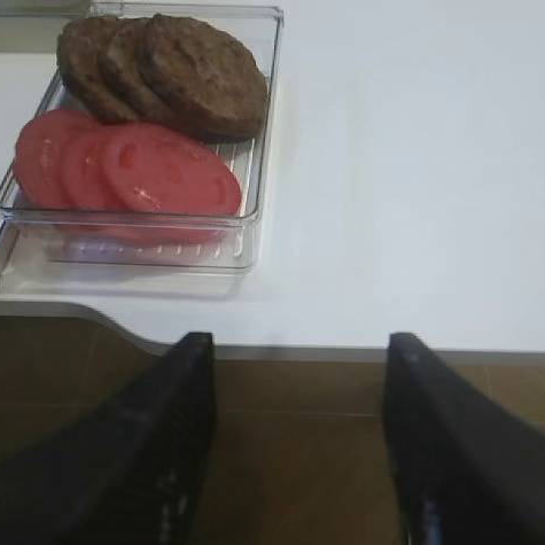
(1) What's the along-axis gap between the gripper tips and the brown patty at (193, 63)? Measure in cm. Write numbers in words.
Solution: Twenty-six centimetres
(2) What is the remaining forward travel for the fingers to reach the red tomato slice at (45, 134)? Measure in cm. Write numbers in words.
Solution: Twenty centimetres
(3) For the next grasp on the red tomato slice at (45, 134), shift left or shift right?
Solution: Left
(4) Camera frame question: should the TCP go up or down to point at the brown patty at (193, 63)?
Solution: Up
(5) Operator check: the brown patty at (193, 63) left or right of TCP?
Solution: Left
